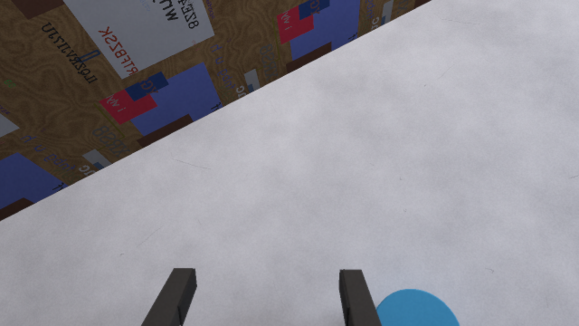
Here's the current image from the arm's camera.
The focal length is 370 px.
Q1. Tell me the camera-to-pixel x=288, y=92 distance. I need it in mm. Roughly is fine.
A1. 237 mm

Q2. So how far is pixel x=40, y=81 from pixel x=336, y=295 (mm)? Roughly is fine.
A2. 427 mm

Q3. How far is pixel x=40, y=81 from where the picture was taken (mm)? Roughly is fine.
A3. 423 mm

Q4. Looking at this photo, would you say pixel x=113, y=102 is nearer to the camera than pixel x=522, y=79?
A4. Nope

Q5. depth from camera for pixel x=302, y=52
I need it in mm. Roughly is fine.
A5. 614 mm

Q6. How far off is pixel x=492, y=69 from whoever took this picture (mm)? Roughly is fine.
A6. 230 mm

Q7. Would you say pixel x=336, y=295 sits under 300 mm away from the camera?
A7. Yep

